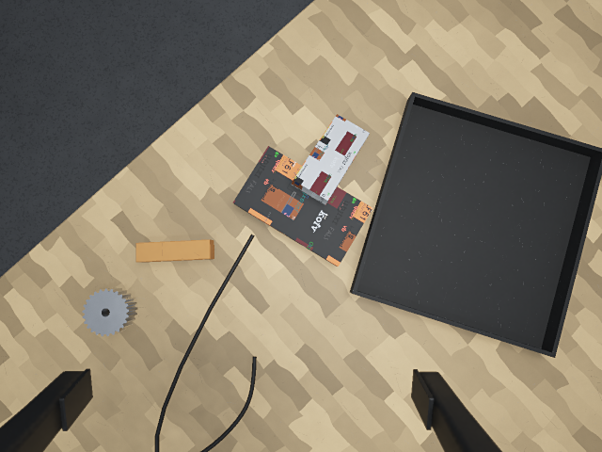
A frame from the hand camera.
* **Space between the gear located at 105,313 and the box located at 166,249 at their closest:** 0.036 m
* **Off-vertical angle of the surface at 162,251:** 90°
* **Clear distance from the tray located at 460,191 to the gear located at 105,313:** 0.238 m
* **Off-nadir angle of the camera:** 5°
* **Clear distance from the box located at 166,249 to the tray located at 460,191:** 0.156 m
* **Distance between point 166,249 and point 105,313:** 0.097 m
